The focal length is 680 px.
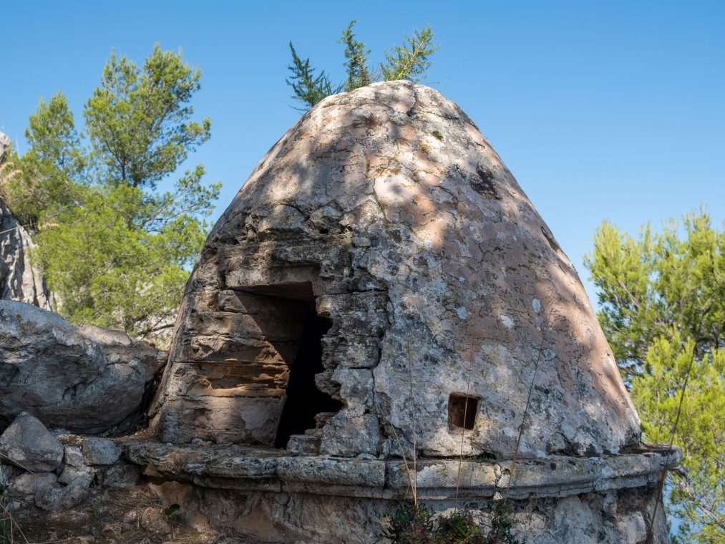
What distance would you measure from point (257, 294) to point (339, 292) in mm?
924

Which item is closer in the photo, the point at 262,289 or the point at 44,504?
the point at 44,504

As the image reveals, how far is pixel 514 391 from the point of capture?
12.7ft

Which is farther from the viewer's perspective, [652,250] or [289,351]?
[652,250]

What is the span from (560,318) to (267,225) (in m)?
1.97

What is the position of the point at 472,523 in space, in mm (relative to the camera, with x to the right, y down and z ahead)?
(490, 1119, 3055)

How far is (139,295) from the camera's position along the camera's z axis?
11.1 metres

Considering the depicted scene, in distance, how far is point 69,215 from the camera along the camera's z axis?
12119 millimetres

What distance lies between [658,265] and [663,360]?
1943 millimetres

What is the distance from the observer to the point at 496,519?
323 centimetres

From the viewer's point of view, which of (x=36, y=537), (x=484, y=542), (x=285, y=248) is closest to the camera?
(x=484, y=542)

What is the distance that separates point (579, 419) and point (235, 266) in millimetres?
2378

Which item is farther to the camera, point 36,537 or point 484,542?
point 36,537

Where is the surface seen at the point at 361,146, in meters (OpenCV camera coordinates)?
(-0.01, -0.86, 4.67)

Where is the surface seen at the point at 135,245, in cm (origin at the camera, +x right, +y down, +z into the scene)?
(-380, -45, 1137)

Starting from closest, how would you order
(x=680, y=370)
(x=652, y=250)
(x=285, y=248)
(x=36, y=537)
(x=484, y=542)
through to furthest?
(x=484, y=542) < (x=36, y=537) < (x=285, y=248) < (x=680, y=370) < (x=652, y=250)

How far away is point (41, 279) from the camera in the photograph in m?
12.4

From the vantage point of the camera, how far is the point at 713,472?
8.33 meters

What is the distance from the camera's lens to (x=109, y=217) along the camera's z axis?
38.2 feet

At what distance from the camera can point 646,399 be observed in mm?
8854

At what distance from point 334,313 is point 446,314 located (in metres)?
0.66

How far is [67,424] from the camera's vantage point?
457 centimetres

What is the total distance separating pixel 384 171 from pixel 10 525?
2.95 metres
